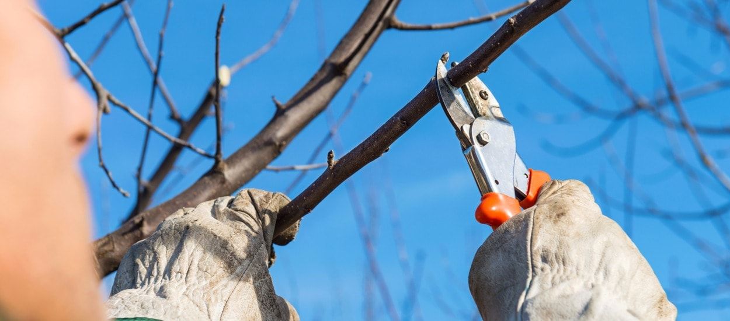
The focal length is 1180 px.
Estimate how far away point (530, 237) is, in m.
0.583
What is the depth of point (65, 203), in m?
0.363
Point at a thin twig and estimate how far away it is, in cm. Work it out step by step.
Location: (218, 94)
Edge pixels: (218, 168), (223, 3)
Size in the image = √((223 - 218)² + (168 - 3)²) = 165 px
Real size ≈ 12.0 cm
Depth = focal length × real size / size in the image = 1180 × 12.0 / 165 = 85.8 cm
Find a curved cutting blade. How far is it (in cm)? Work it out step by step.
Location: (452, 103)
Edge pixels: (438, 60), (470, 145)
Size in the image = √((470 - 438)² + (145 - 60)²) = 91 px
Real size ≈ 4.9 cm
Depth = focal length × real size / size in the image = 1180 × 4.9 / 91 = 63.5 cm
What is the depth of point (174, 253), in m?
0.644
